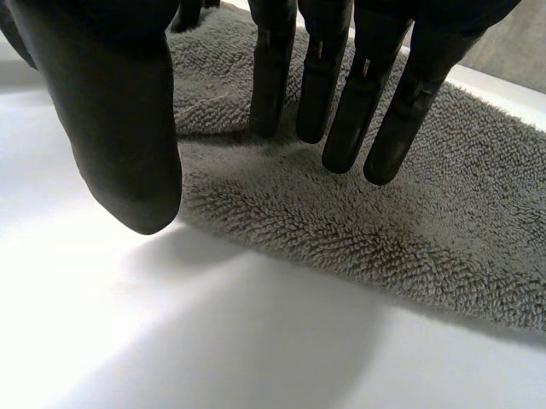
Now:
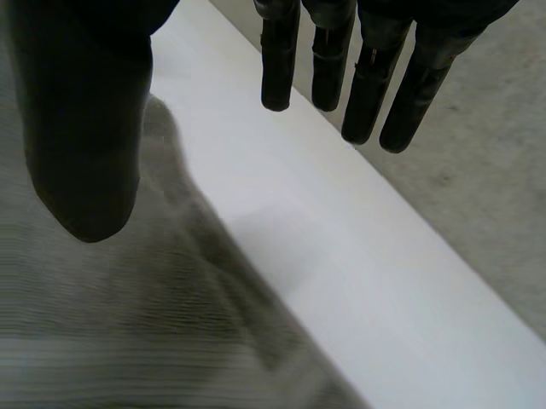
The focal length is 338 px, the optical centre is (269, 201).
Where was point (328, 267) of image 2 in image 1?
out of view
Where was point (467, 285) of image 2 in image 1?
out of view
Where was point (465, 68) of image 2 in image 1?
out of view
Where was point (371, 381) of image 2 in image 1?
out of view
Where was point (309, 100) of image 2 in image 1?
hidden
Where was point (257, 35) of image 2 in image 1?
hidden
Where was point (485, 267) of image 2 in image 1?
out of view
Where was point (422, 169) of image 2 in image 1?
out of view
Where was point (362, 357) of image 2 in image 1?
out of view
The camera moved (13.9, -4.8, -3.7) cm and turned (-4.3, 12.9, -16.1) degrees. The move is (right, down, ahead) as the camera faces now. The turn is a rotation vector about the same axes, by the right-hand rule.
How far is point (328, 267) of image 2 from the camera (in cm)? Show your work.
Same point in image 1: out of view, so can't triangulate
Depth by eye ≈ 37.3 cm
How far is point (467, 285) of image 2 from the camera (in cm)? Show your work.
Same point in image 1: out of view, so can't triangulate
Depth by eye ≈ 53.4 cm
